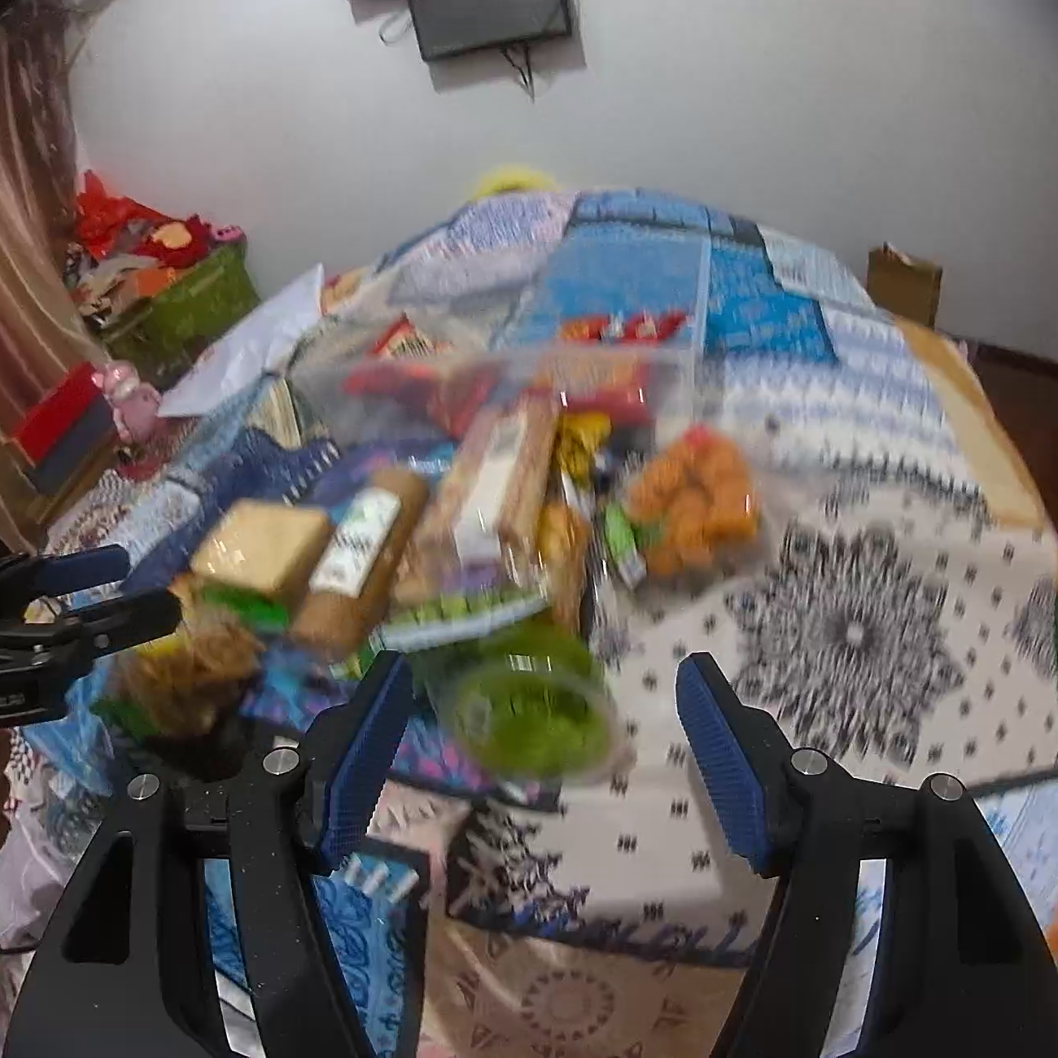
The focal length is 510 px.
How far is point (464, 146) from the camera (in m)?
1.077
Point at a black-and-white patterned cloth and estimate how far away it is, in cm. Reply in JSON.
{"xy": [850, 619], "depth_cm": 16.7}
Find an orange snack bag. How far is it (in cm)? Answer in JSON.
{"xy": [691, 501], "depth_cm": 19.5}
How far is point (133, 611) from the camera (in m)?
0.136
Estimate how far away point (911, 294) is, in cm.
88.6
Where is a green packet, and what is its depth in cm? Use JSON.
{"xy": [532, 717], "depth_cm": 13.8}
